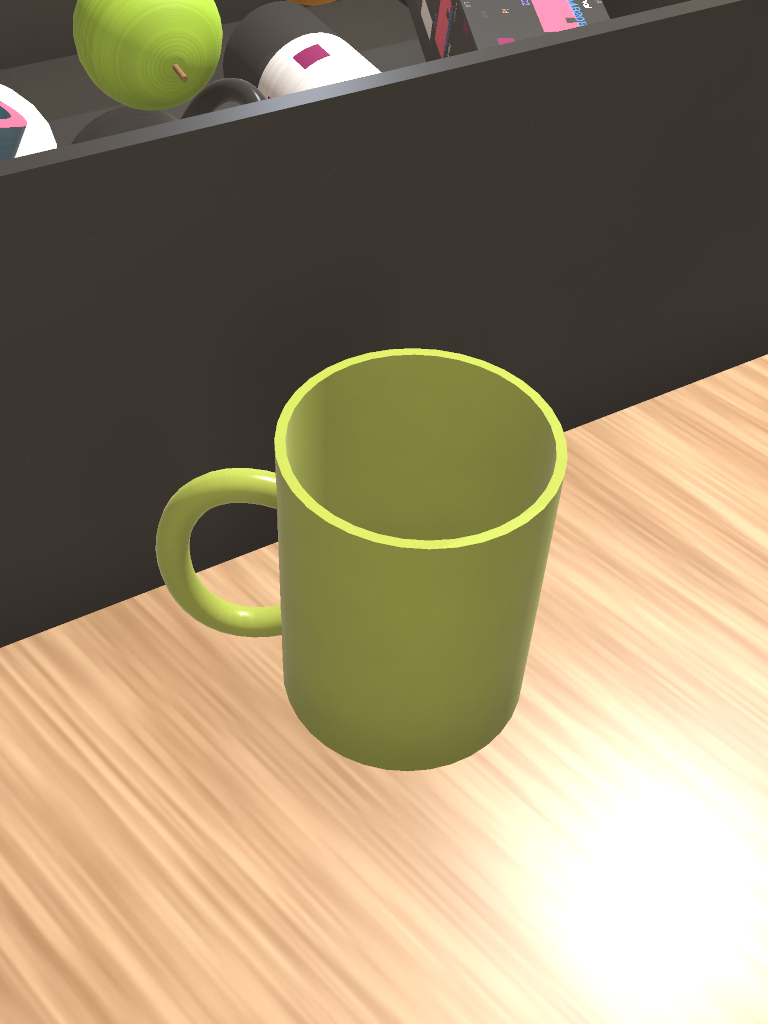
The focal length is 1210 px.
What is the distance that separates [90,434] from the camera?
1.204 feet

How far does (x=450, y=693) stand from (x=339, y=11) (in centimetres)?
54.1

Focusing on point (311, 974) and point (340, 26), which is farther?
point (340, 26)

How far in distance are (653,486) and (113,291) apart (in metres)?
0.233

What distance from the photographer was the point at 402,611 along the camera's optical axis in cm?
32.4

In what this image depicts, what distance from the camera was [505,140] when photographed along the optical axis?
37.4 centimetres

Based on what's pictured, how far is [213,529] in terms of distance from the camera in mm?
424

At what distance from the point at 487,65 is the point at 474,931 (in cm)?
25.0

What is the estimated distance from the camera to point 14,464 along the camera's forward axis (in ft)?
1.180

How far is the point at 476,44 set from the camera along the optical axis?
497 mm

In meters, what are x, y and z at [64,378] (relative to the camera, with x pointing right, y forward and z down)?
(-0.092, 0.348, -0.038)

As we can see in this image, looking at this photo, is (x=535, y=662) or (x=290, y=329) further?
(x=535, y=662)

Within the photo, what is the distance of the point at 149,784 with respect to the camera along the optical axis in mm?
375

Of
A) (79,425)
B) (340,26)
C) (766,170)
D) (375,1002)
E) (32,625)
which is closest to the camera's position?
(375,1002)

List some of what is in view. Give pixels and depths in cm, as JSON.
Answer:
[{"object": "mug", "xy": [383, 605], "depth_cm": 32.4}]

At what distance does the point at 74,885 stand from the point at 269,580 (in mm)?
127

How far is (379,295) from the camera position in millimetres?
390

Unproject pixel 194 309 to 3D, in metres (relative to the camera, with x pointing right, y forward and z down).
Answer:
(-0.056, 0.356, -0.060)
